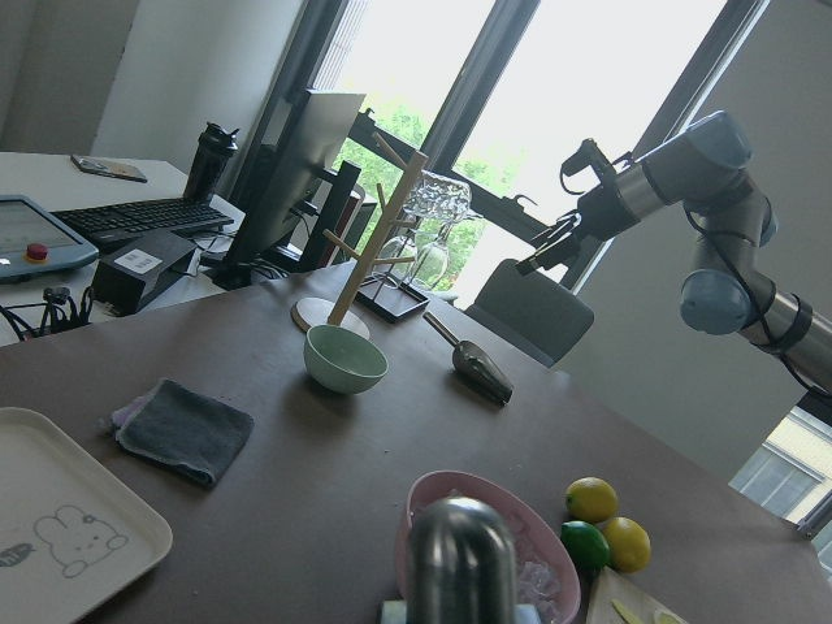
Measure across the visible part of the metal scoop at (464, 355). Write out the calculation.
Physical span ~ 23.4 cm
Edge pixels: (424, 314), (508, 399)
Span in the image = sqrt((508 - 424)**2 + (399 - 314)**2) = 120 px
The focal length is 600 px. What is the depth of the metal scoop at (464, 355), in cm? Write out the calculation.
Distance from the camera = focal length * physical span / span in the image = 600 * 23.4 / 120 = 117.0 cm
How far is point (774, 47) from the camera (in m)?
2.078
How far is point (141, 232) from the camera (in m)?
1.208
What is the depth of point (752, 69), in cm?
211.4
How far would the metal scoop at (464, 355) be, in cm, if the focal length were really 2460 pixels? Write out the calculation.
Distance from the camera = focal length * physical span / span in the image = 2460 * 23.4 / 120 = 479.7 cm
